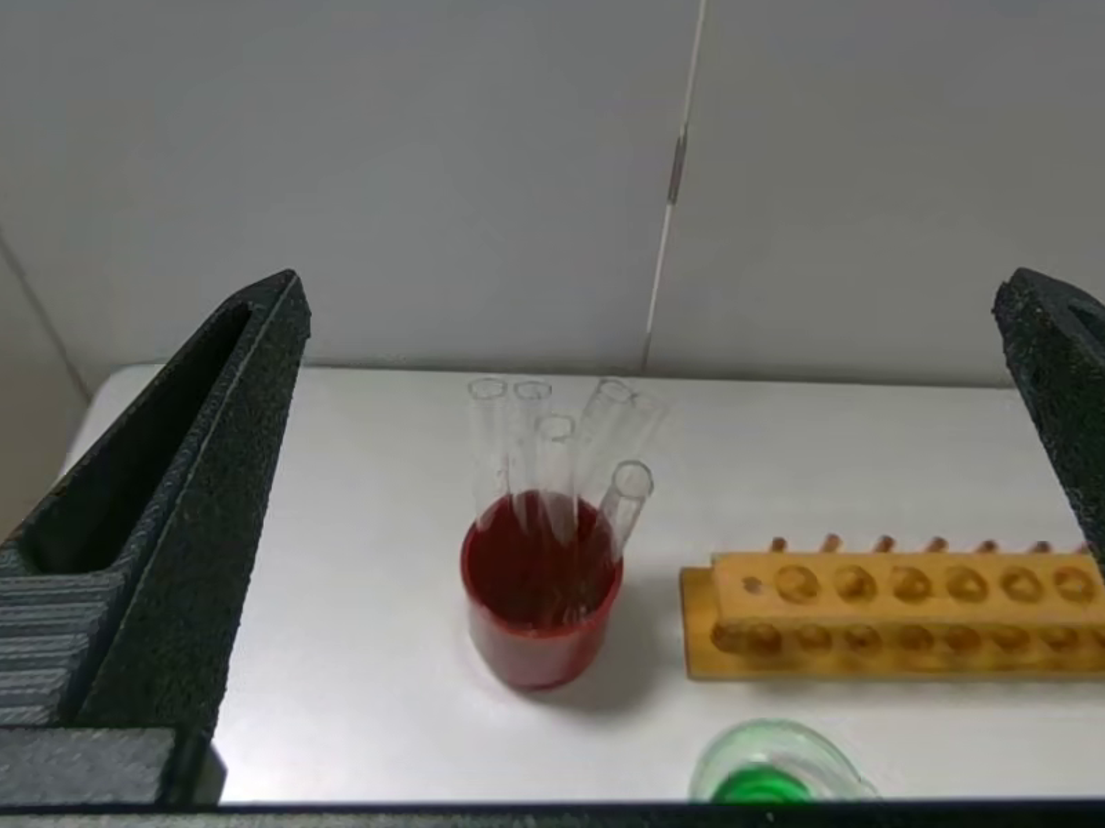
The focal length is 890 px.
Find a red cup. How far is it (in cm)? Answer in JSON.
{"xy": [544, 584], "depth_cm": 50.9}
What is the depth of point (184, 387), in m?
0.099
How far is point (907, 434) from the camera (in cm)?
62.8
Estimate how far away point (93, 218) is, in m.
0.541
